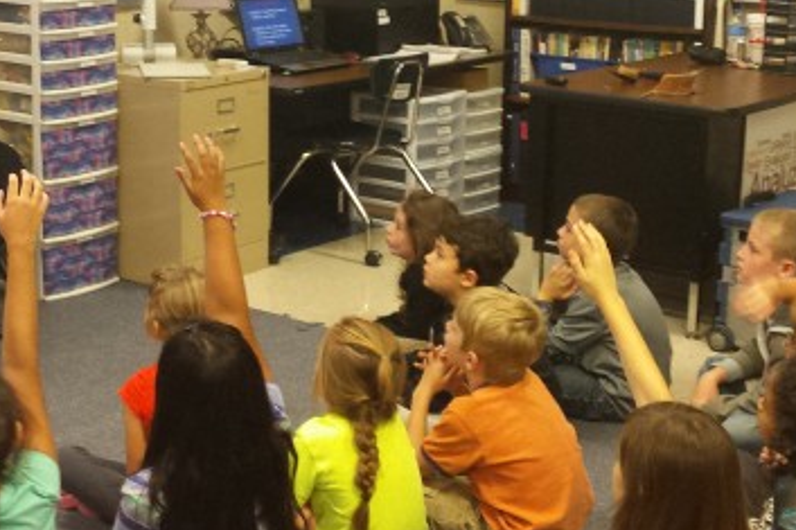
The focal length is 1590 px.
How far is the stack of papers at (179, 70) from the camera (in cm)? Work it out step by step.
Edge pixels: (139, 69), (210, 69)
Physical size ≈ 24.0 cm
Size in pixels = 210 − 139 = 71 px
Distance = focal length × physical size / size in pixels = 1590 × 24.0 / 71 = 537.5 cm
